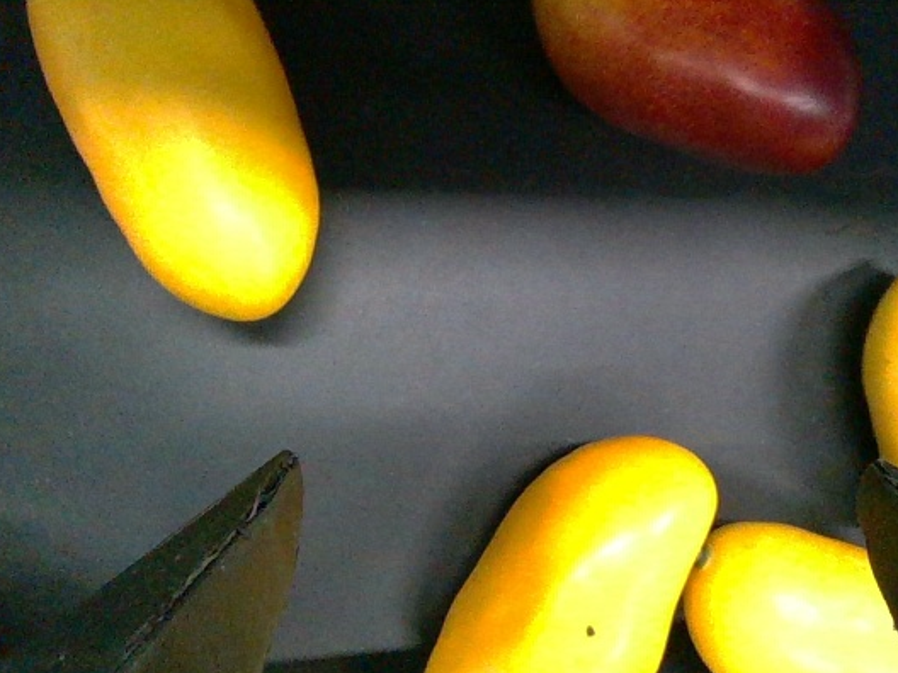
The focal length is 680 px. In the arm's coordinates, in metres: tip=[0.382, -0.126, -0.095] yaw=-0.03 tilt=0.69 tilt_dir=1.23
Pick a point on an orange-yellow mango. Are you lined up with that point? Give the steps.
Orange-yellow mango: pixel (567, 610)
Spot straight below the gripper: (454, 443)
Gap right in the picture ≈ 0.025 m
Gap up in the picture ≈ -0.041 m
Picture right, in the arm's axes = (cos(yaw), sin(yaw)) = (cos(-0.03), sin(-0.03)) = (1.000, -0.030)
Picture up, in the arm's axes = (-sin(yaw), cos(yaw)) = (0.030, 1.000)
Move = gap right * picture right + gap up * picture up = 0.025 * (1.000, -0.030) + (-0.041) * (0.030, 1.000) = (0.024, -0.042) m
Target = tip + move = (0.382, -0.126) + (0.024, -0.042) = (0.406, -0.168) m
Length of the move = sqrt(0.024^2 + (-0.042)^2) = 0.048 m
Lined up (within 0.02 m)? 0.048 >= 0.02, so no
